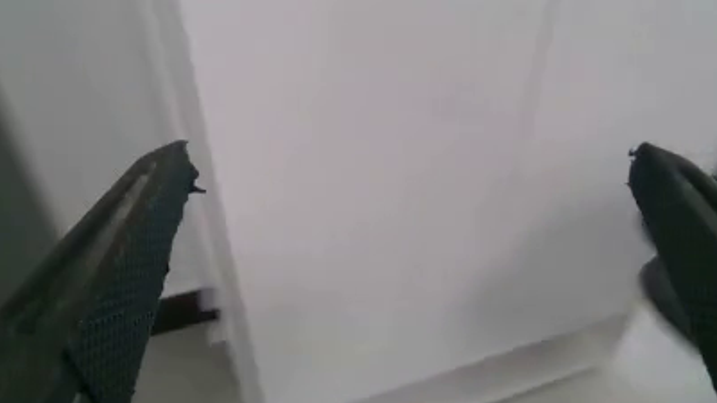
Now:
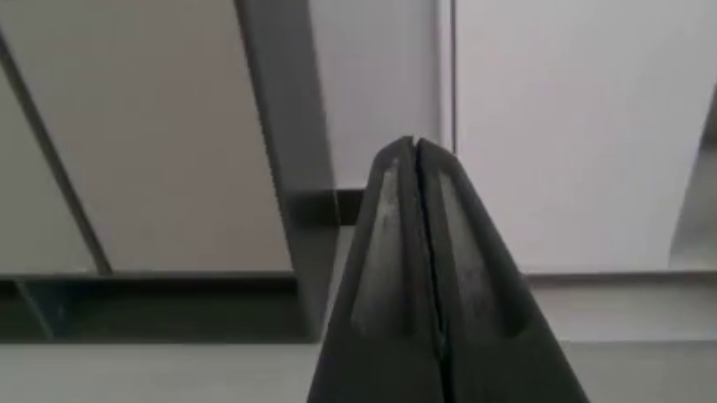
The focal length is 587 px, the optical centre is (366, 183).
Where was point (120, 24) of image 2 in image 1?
out of view
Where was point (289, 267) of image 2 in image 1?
out of view
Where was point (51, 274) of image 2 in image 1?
out of view
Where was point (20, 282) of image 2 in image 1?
out of view
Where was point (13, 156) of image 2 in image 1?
out of view
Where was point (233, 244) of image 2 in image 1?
out of view
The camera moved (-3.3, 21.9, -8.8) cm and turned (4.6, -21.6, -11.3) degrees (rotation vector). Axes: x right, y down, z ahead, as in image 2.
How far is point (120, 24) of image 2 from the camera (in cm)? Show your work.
Match in image 1: out of view, so can't triangulate
Depth ≈ 50.2 cm
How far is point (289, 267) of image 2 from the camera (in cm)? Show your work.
Match in image 1: out of view, so can't triangulate
Depth ≈ 66.0 cm
